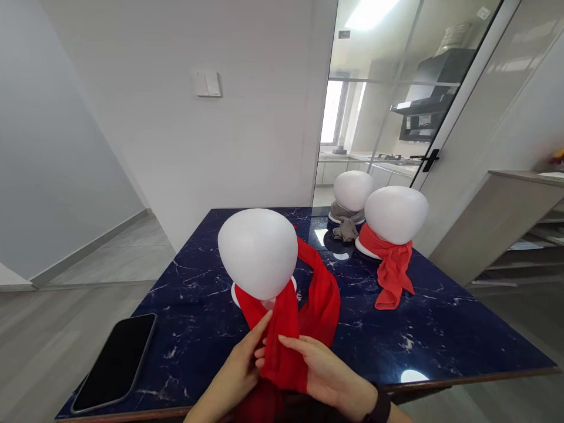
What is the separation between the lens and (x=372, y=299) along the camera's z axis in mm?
438

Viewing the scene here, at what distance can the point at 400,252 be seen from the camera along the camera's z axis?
50.2cm

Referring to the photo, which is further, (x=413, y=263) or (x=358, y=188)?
(x=358, y=188)

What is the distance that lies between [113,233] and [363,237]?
2.521 meters

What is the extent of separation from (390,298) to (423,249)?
1228 millimetres

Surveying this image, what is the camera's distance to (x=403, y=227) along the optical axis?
480mm

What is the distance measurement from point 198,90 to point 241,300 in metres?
0.871

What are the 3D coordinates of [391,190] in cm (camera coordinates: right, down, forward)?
(31.7, -8.1, 51.8)

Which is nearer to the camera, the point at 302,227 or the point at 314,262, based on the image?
the point at 314,262

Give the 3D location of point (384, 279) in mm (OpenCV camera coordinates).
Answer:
(281, 245, 487)

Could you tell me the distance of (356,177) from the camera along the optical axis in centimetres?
69.0

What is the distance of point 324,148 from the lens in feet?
10.105

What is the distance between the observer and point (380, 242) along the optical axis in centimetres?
53.4

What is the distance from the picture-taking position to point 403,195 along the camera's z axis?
0.493 meters

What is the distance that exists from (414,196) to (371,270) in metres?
0.305

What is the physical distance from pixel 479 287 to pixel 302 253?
1488 mm

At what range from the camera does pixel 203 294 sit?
0.467 metres

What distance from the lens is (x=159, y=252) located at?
1.787 m

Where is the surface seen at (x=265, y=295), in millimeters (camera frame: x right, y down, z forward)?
(-29, 203, 332)

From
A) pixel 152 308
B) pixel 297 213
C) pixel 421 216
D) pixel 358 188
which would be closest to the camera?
pixel 152 308

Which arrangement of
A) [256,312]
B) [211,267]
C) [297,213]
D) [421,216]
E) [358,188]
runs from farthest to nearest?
[297,213] → [358,188] → [211,267] → [421,216] → [256,312]

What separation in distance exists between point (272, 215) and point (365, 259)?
1.313 feet

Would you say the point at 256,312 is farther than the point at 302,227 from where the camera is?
No
